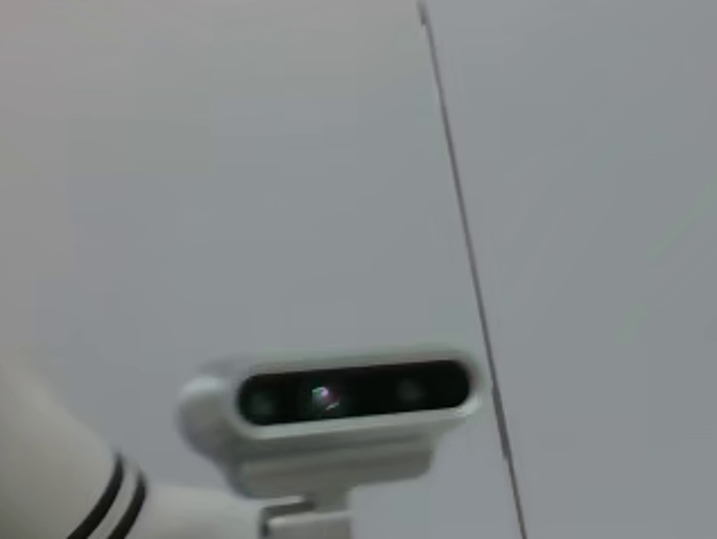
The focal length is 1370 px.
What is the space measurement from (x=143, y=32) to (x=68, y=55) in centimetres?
4.5

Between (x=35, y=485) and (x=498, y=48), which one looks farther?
(x=498, y=48)

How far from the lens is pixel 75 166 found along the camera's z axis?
0.83m

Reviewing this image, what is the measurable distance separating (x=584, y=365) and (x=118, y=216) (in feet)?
0.95

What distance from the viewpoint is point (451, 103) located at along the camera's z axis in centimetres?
83.3

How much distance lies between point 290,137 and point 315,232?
0.06 meters

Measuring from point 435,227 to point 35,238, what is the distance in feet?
0.76

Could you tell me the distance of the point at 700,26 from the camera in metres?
0.83

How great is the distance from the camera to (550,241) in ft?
2.72

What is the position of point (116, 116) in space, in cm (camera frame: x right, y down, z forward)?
(-14.1, -8.9, 83.3)

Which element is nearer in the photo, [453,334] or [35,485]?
[35,485]

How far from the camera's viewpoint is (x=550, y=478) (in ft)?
2.69

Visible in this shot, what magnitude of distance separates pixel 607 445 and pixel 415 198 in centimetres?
19.1

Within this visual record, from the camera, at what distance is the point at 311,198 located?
0.83m

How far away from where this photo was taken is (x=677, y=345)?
825mm

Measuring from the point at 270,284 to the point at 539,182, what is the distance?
0.17 metres

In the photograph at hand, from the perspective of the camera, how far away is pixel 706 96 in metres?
0.83

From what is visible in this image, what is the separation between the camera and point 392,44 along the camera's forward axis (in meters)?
0.83

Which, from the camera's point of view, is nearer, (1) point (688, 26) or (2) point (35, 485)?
(2) point (35, 485)

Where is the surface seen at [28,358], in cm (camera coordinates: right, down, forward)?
(-19.0, 5.2, 82.5)

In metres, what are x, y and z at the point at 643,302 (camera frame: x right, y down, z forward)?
(0.174, 0.020, 0.827)
